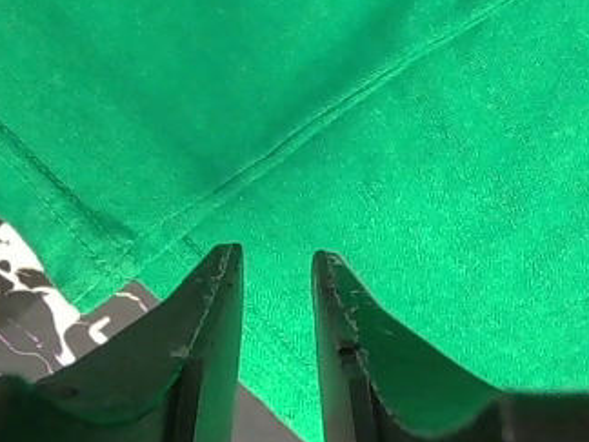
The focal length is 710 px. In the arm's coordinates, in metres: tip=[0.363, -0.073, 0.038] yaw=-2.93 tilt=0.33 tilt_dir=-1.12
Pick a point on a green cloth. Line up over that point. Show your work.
Green cloth: at (488, 17)
Spot straight below the gripper: (287, 195)
Gap right in the picture ≈ 0.040 m
Gap up in the picture ≈ 0.048 m
Picture right, in the arm's axes = (cos(yaw), sin(yaw)) = (cos(-2.93), sin(-2.93)) = (-0.978, -0.210)
Picture up, in the arm's axes = (-sin(yaw), cos(yaw)) = (0.210, -0.978)
Move = gap right × picture right + gap up × picture up = 0.040 × (-0.978, -0.210) + 0.048 × (0.210, -0.978) = (-0.029, -0.055) m
New position = tip + move = (0.363, -0.073) + (-0.029, -0.055) = (0.334, -0.128) m
Length of the move = √((-0.029)² + (-0.055)²) = 0.062 m
Lined up before moving (within 0.02 m)? 0.062 ≥ 0.02, so no
